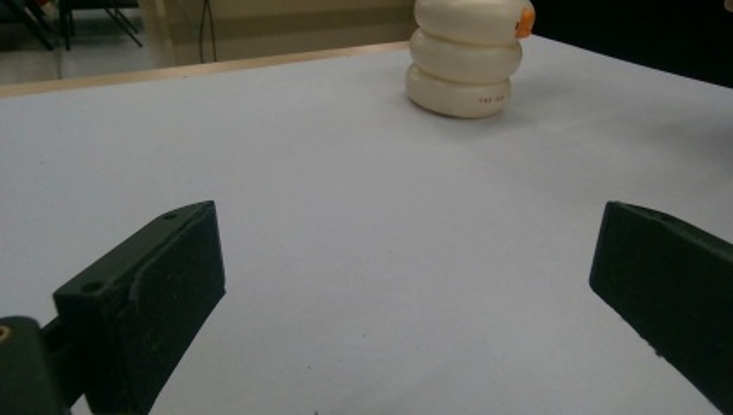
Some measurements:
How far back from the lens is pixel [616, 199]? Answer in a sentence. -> From the lens, pixel [616, 199] is about 10.3in away.
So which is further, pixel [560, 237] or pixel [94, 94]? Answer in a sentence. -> Given pixel [560, 237] and pixel [94, 94], the farther one from the lens is pixel [94, 94].
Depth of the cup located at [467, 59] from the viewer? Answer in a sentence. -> In camera coordinates, the cup located at [467, 59] has a depth of 12.3in.
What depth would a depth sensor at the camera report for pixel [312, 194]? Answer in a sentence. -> The photo places pixel [312, 194] at a depth of 9.4in.
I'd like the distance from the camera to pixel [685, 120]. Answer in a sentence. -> In camera coordinates, pixel [685, 120] has a depth of 15.5in.
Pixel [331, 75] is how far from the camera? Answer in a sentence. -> The range from the camera to pixel [331, 75] is 16.6in.
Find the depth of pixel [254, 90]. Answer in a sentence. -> From the look of it, pixel [254, 90] is 14.5in from the camera.
